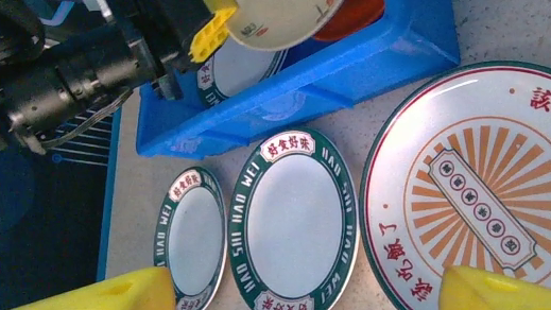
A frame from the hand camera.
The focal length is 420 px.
**Question:** Sweeping your eyes across from the left edge, would the cream plate at (502, 171) be seen after or before the midpoint?
Options: after | before
**Answer:** after

**Question:** Hit the cream plate at (502, 171) from its right side, as seen in the image: would it move toward the picture's middle?
Options: no | yes
**Answer:** yes

